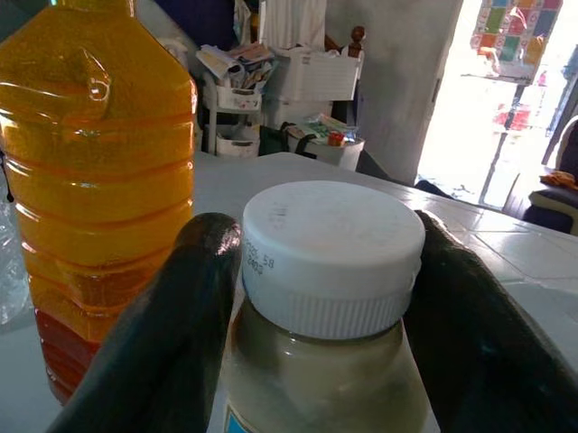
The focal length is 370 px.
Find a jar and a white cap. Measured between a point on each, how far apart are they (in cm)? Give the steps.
Jar: at (320, 360), depth ≈ 6.8 cm
White cap: at (331, 248), depth ≈ 6.4 cm
Offset in the image plane ≈ 2.1 cm
Depth offset = 6.8 − 6.4 = 0.4 cm
Straight-line distance = √(offset in the image plane² + depth offset²) = √(2.1² + 0.4²) = 2.1 cm
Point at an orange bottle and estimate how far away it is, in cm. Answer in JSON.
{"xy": [97, 103], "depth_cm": 10.8}
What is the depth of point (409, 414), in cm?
7.5
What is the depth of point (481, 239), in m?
0.449
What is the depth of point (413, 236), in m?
0.071
